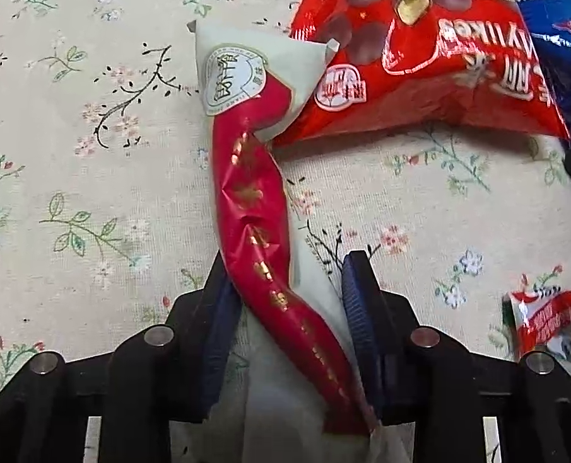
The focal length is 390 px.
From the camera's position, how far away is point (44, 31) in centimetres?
15.9

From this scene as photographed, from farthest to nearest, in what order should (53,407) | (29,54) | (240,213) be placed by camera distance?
1. (29,54)
2. (240,213)
3. (53,407)

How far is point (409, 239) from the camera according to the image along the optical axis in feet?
0.44

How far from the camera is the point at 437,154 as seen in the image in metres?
0.14

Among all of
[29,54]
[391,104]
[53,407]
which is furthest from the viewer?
[29,54]

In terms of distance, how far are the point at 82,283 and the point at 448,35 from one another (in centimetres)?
15.5

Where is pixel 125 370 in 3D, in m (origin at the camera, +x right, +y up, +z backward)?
(-0.032, -0.029, -0.071)

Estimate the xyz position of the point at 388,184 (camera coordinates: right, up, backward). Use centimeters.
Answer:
(3.8, 1.7, -14.0)

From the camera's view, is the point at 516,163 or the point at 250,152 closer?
the point at 250,152

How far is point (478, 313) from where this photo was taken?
12.6 centimetres

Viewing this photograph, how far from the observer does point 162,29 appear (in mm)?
160

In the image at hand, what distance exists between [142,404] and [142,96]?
0.415ft

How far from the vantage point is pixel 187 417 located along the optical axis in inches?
2.74

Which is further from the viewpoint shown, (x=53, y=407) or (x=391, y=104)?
(x=391, y=104)

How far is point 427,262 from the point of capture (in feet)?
0.43

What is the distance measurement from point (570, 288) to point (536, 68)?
0.09m

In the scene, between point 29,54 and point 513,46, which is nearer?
point 513,46

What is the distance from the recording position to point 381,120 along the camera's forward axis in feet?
0.43

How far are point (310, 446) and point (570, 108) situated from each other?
0.550ft

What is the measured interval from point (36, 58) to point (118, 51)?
0.162 ft

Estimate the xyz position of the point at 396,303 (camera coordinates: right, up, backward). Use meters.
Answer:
(0.027, -0.019, -0.094)

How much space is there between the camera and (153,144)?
14.2 centimetres

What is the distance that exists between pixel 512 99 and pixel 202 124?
0.12 m
